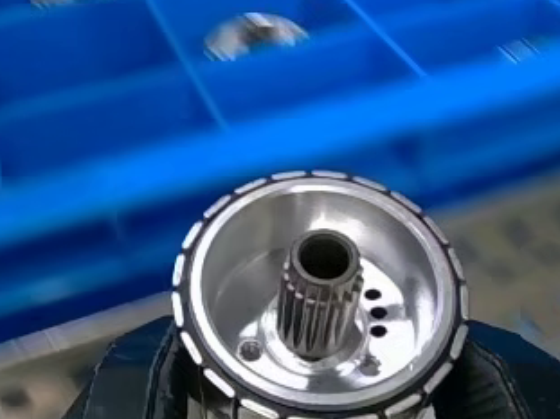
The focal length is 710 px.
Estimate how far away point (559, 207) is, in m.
0.194
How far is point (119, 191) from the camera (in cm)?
13.8
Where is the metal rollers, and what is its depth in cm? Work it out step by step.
Pixel: (321, 319)
Endpoints: (187, 355), (462, 285)
Span in the image = √((462 - 187)² + (355 - 285)²) = 284 px
Actual span ≈ 3.5 cm
Distance from the camera = focal length · actual span / span in the image = 710 · 3.5 / 284 = 8.8 cm
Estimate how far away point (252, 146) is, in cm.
14.8
